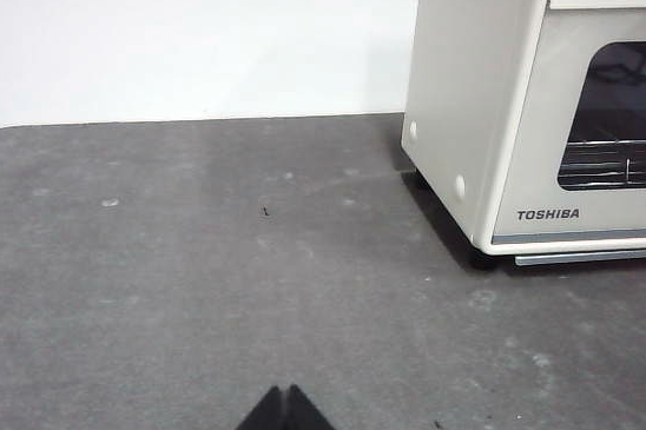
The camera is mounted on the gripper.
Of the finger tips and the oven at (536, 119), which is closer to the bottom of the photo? the finger tips
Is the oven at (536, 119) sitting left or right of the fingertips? right
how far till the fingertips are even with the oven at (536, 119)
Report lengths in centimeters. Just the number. 21.7
